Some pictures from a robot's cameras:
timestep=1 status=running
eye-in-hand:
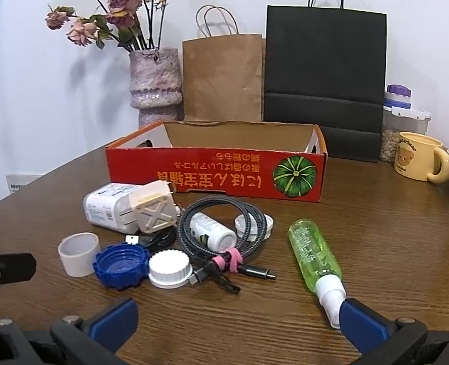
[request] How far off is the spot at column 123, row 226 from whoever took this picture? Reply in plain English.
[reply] Around 33.3 centimeters.
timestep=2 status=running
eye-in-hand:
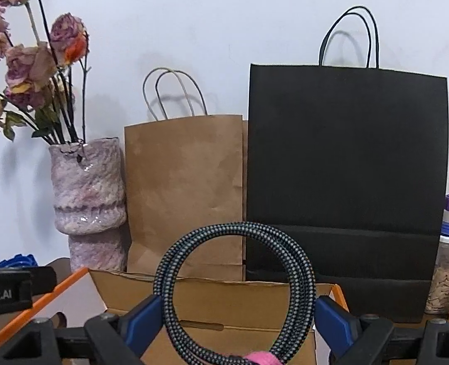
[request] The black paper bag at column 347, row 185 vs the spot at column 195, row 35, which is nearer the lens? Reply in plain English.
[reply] The nearer one is the black paper bag at column 347, row 185.
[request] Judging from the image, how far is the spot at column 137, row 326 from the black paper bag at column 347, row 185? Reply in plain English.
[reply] Around 31.0 centimeters, point to point.
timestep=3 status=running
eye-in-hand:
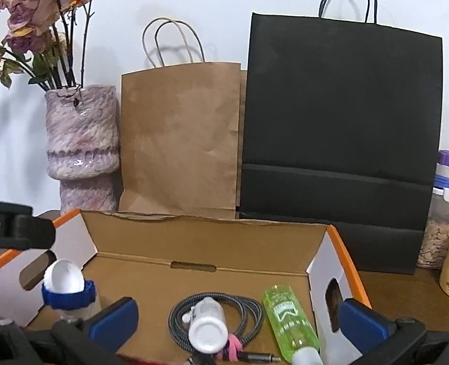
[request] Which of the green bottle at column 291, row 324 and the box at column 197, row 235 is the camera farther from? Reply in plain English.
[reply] The box is more distant.
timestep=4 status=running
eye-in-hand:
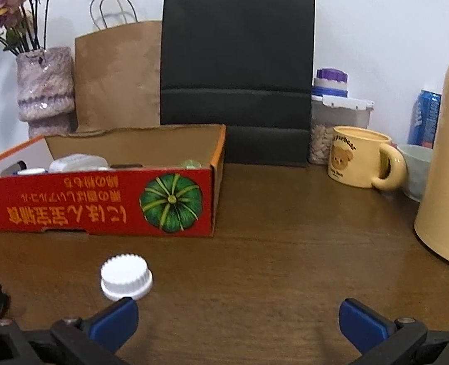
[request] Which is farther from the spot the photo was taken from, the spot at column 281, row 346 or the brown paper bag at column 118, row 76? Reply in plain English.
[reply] It's the brown paper bag at column 118, row 76.
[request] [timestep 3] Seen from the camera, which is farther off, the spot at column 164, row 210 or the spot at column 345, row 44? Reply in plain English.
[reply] The spot at column 164, row 210 is the more distant one.
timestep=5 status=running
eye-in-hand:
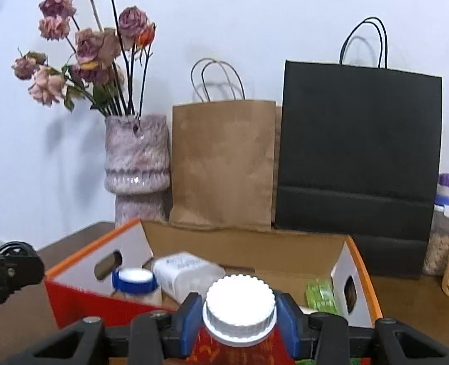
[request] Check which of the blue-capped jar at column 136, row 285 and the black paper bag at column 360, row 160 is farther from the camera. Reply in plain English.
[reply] I'd go with the black paper bag.
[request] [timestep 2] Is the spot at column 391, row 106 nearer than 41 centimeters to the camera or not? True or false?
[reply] true
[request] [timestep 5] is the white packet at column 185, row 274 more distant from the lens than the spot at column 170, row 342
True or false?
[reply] true
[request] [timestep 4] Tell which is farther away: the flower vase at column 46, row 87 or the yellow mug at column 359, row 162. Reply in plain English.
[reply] Probably the flower vase.
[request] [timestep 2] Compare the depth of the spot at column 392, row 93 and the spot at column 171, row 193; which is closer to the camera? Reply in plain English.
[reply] It's the spot at column 392, row 93.
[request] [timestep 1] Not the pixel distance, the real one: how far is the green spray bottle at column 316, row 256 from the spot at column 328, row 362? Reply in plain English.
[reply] Looks like 9.4 centimeters.
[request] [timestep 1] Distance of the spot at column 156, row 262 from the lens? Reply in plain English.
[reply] Approximately 27.1 centimeters.
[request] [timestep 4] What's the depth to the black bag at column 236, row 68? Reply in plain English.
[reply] Its depth is about 48.7 centimeters.
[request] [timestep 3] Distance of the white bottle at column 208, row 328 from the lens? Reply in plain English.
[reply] Maybe 20.0 centimeters.
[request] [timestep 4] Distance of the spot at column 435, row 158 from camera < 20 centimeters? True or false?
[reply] false
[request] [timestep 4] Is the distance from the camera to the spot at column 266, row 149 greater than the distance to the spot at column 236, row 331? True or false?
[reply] true
